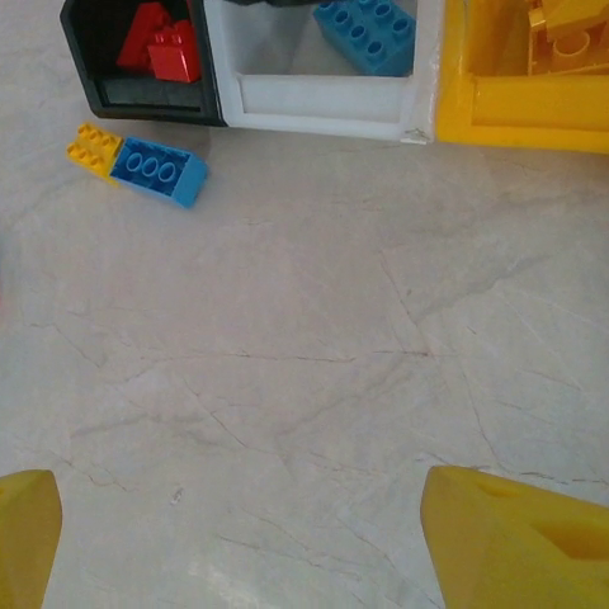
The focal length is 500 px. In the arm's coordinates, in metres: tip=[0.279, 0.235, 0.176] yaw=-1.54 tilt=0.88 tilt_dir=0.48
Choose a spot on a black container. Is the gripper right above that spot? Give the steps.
Black container: pixel (150, 104)
Spot straight below the gripper: (405, 475)
Gap right in the picture: about -0.129 m
Gap up in the picture: about 0.232 m
Picture right, in the arm's axes = (cos(yaw), sin(yaw)) = (cos(-1.54), sin(-1.54)) = (0.031, -1.000)
Picture up, in the arm's axes = (-sin(yaw), cos(yaw)) = (1.000, 0.031)
Move = gap right * picture right + gap up * picture up = -0.129 * (0.031, -1.000) + 0.232 * (1.000, 0.031) = (0.228, 0.136) m
Target = tip + move = (0.279, 0.235) + (0.228, 0.136) = (0.507, 0.371) m
Length of the move = sqrt(0.228^2 + 0.136^2) = 0.265 m
Lined up (within 0.02 m)? 0.265 >= 0.02, so no
